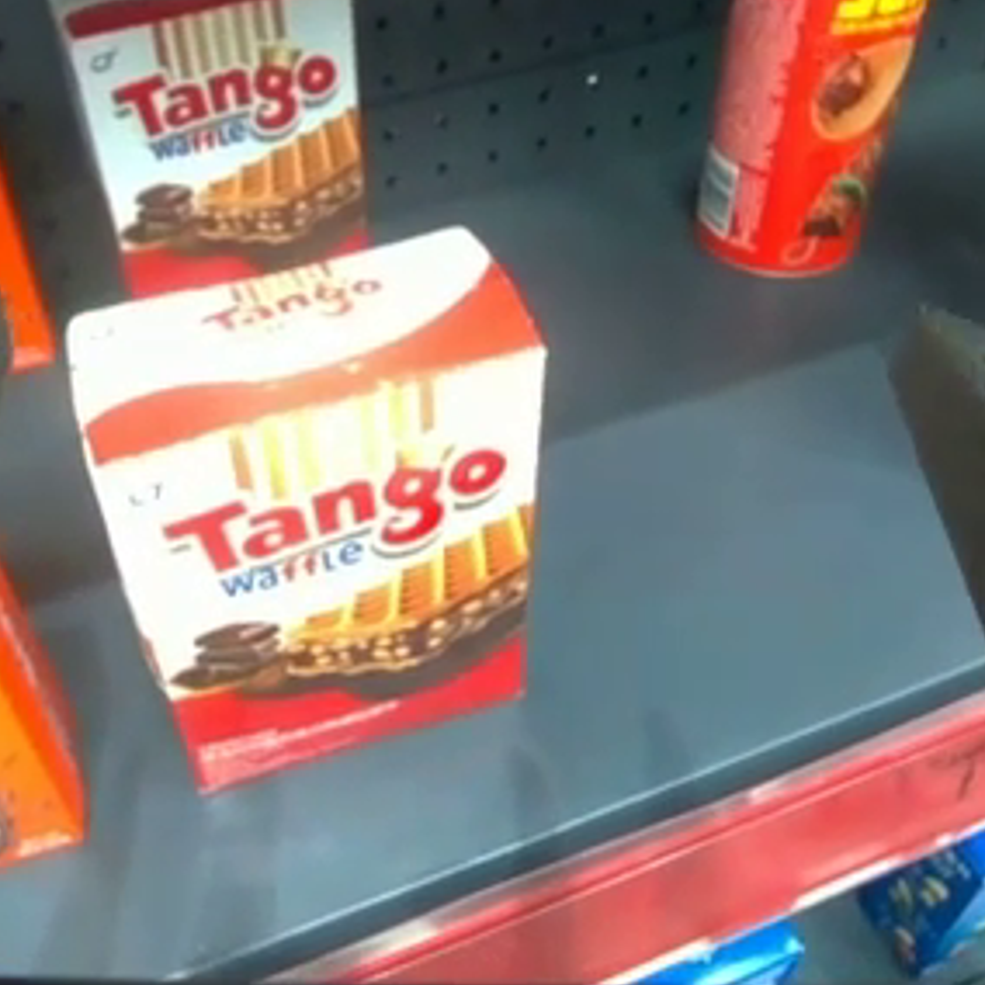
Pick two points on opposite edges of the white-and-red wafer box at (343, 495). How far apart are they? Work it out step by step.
Physical size: about 9.8 cm
Opposite edges: (119, 560), (539, 440)
Apparent size = sqrt((539 - 119)^2 + (560 - 440)^2) = 437 px
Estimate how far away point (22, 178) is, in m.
0.46
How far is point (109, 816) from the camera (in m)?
0.32
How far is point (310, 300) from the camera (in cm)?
25.5
